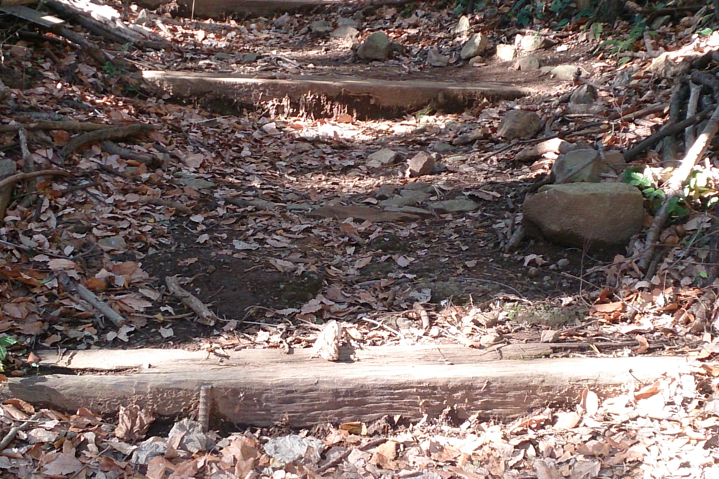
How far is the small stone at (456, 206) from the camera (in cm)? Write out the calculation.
Opposite edges: (430, 209), (477, 203)
Actual size ≈ 25.7 cm
Size in the image = √((477 − 430)² + (209 − 203)²) = 47 px
Focal length ≈ 860 px
Depth = focal length × actual size / size in the image = 860 × 25.7 / 47 = 470.3 cm
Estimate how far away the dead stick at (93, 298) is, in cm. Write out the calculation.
Opposite edges: (58, 274), (124, 323)
Actual size ≈ 32.9 cm
Size in the image = √((124 − 58)² + (323 − 274)²) = 82 px
Depth = focal length × actual size / size in the image = 860 × 32.9 / 82 = 345.0 cm
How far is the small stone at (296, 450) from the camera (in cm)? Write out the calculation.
Opposite edges: (263, 449), (322, 448)
Actual size ≈ 19.5 cm
Size in the image = √((322 − 263)² + (449 − 448)²) = 59 px
Depth = focal length × actual size / size in the image = 860 × 19.5 / 59 = 284.2 cm
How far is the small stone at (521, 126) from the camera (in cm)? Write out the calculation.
Opposite edges: (499, 126), (540, 126)
Actual size ≈ 25.9 cm
Size in the image = 540 − 499 = 41 px
Depth = focal length × actual size / size in the image = 860 × 25.9 / 41 = 543.3 cm
